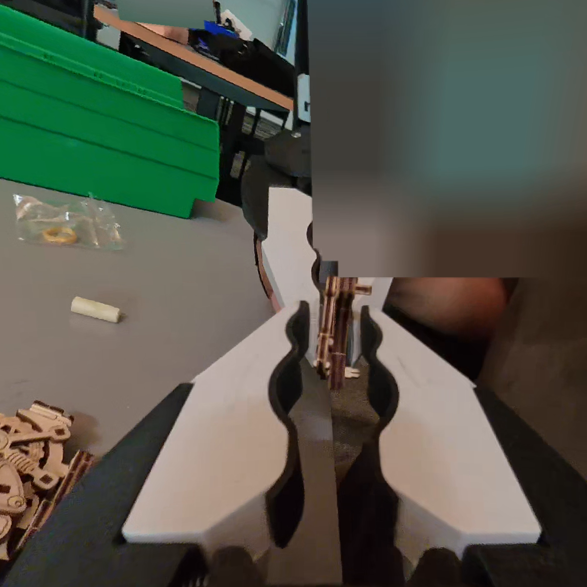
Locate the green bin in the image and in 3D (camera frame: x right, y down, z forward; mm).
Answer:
(17, 113), at (-208, -134, 361)

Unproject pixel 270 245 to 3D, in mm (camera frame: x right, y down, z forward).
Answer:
(-8, -19, 187)

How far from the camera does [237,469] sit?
0.072 m

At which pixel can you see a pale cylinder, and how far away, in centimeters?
[95,309], 26.3 centimeters

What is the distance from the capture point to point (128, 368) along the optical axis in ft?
0.779

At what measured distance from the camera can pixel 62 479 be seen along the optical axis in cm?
15.6

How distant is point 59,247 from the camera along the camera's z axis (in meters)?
0.325

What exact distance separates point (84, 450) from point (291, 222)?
0.456 ft

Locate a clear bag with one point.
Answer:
(66, 222)

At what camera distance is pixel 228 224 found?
48.6 cm

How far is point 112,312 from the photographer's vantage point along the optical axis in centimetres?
26.5

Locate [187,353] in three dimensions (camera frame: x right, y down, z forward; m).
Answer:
(-0.066, 0.041, 0.266)

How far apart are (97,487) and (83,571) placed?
0.015 meters

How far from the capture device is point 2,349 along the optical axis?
222 millimetres

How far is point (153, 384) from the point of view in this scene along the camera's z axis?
9.17 inches
